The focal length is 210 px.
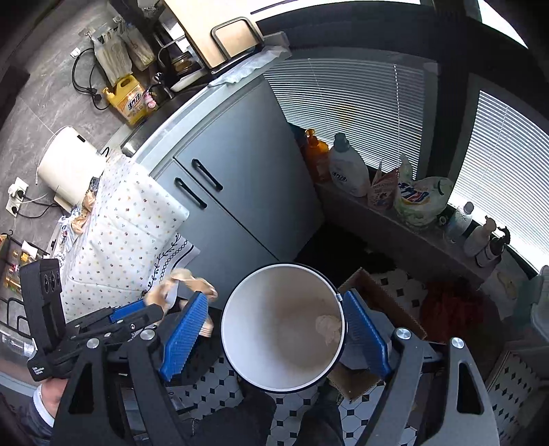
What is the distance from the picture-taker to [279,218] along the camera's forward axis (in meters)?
0.81

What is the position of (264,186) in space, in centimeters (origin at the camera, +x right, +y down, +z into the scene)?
(-3.2, -15.6, 66.9)

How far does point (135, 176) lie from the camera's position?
1.181 feet

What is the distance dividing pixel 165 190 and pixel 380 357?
1.664 feet

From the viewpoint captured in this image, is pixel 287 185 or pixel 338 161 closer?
pixel 338 161

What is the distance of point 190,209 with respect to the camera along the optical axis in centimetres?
52.2

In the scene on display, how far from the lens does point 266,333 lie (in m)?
0.49

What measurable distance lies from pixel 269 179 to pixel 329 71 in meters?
0.40

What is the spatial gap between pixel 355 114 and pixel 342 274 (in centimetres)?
72.7

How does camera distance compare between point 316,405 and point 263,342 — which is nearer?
point 263,342

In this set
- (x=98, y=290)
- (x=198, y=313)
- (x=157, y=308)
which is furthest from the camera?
(x=98, y=290)

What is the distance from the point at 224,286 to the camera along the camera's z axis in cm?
78.4

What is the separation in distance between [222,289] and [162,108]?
75.4 centimetres

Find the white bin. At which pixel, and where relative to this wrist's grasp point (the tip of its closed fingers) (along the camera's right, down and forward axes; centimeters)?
(281, 329), offset (1.9, 21.7, 39.7)

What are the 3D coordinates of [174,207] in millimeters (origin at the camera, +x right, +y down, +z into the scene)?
(-225, -63, 436)

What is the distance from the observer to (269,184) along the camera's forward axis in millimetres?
679

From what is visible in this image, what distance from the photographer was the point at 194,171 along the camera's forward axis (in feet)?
1.56

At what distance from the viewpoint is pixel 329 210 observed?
3.161ft
